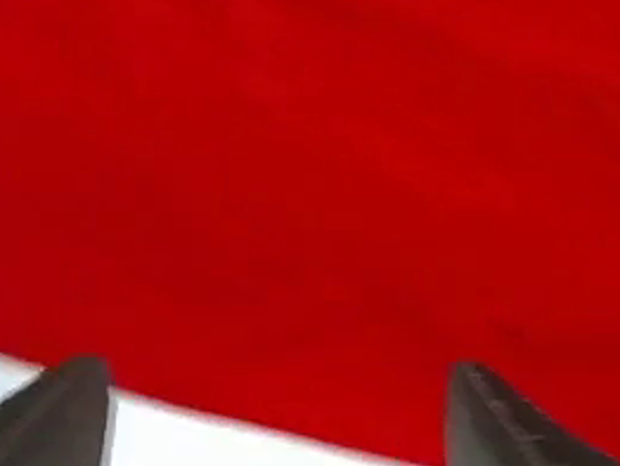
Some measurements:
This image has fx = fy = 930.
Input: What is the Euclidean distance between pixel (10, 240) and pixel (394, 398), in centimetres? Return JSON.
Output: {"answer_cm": 12.9}
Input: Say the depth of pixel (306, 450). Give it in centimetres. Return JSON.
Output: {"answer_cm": 28.7}
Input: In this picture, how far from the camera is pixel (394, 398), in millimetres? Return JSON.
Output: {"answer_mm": 300}
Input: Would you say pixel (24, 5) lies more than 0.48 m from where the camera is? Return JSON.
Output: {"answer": false}
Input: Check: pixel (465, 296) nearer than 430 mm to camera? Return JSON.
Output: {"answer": true}
